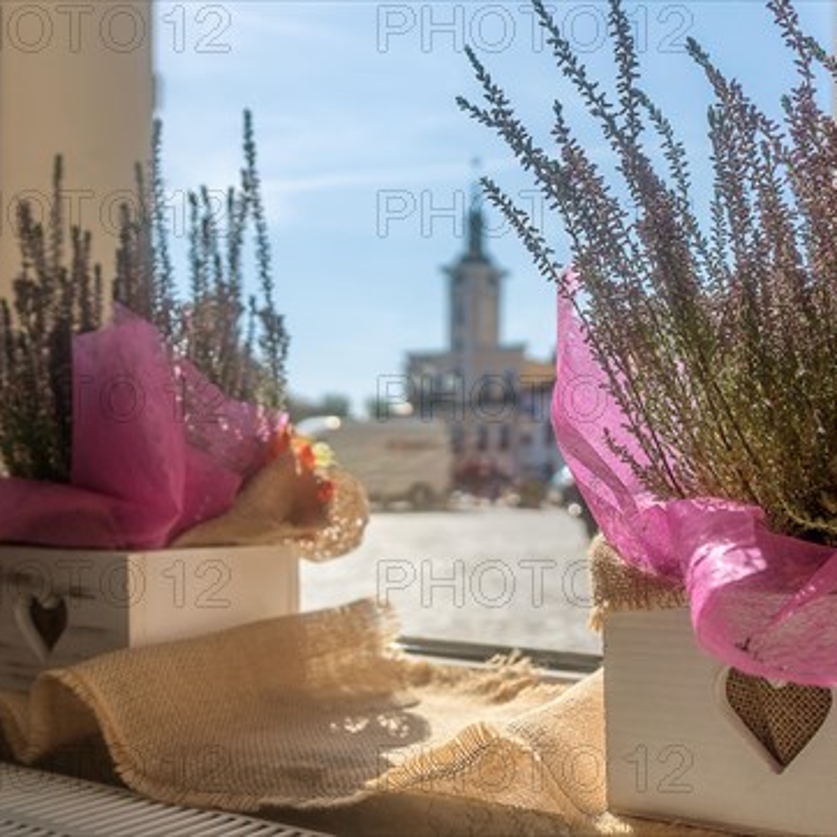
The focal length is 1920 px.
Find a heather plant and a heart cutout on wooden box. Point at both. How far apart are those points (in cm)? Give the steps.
Heather plant: at (135, 285), depth: about 106.6 cm
Heart cutout on wooden box: at (778, 713), depth: about 75.8 cm
Difference in the image plane: about 37.9 cm
Depth difference = 106.6 - 75.8 = 30.8 cm
Straight-line distance = sqrt(difference in the image plane^2 + depth difference^2) = sqrt(37.9^2 + 30.8^2) = 48.8 cm
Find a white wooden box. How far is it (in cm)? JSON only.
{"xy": [107, 604], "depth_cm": 96.9}
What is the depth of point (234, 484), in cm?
102.3
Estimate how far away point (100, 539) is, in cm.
99.6
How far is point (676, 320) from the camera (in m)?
0.764
